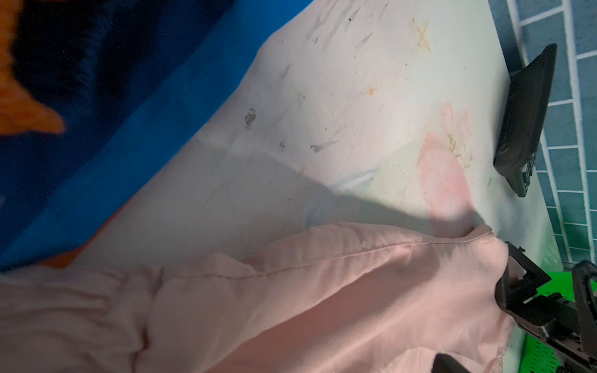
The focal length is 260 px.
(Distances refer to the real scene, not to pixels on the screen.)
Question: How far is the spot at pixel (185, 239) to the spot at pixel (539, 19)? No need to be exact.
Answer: Approximately 40cm.

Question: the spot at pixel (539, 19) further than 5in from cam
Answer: yes

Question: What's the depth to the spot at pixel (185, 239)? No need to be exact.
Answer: About 11cm from the camera.

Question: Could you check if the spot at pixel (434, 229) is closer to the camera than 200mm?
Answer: no

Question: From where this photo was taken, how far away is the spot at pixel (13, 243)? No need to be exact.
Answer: Estimated at 8cm.

